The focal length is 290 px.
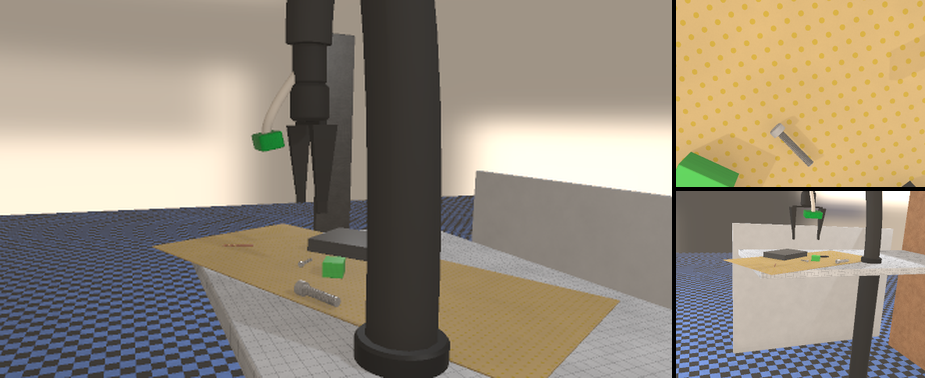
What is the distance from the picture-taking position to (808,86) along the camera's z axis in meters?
0.18

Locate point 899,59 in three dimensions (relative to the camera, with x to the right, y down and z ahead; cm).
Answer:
(6.0, -2.0, 17.9)

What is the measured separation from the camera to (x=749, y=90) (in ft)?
0.58

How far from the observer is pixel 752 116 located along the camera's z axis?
0.18m

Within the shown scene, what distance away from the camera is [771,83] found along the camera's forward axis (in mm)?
178

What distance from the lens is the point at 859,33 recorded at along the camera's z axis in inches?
6.94

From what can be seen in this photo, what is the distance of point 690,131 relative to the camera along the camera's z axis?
180 mm

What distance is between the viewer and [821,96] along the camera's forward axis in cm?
18.1

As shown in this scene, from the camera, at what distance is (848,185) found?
7.48 inches

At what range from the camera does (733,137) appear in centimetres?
18.2
